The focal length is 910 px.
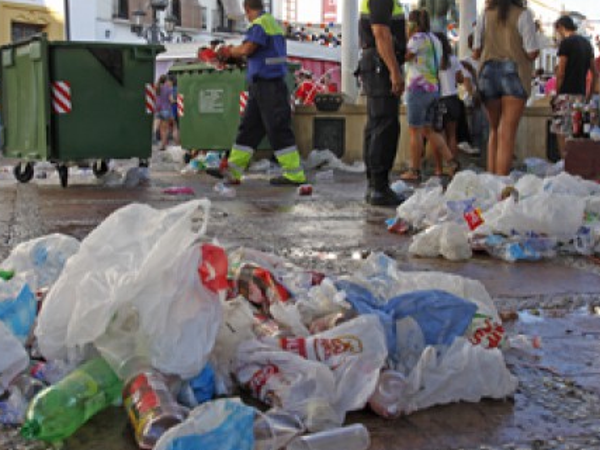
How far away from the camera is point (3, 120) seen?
9.49 metres

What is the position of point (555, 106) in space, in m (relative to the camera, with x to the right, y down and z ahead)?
(2.78, -1.29, 9.90)

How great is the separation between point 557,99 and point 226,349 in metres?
8.23

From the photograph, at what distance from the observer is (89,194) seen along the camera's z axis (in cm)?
782

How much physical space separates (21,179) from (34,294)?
6973mm

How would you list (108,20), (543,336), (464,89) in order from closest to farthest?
1. (543,336)
2. (464,89)
3. (108,20)

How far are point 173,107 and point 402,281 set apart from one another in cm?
1670

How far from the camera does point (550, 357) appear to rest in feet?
8.44

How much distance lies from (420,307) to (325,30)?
2979cm

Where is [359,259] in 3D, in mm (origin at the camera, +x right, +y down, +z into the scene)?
(271, 157, 4198)

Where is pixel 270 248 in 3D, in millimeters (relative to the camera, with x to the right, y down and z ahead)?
(-147, 115, 4536)

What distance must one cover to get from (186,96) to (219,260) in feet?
32.5

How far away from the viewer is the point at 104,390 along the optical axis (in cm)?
204

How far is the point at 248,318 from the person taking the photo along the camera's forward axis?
2334 millimetres

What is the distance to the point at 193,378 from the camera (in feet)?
6.83

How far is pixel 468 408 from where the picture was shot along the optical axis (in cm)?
213

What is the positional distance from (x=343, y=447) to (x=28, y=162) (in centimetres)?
786

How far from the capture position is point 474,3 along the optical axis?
12.6m

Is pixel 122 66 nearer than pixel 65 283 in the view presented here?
No

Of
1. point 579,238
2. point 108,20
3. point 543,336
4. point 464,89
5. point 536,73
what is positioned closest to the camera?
point 543,336

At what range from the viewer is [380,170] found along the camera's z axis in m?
6.44

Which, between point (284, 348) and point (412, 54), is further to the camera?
point (412, 54)

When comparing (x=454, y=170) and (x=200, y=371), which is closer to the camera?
(x=200, y=371)
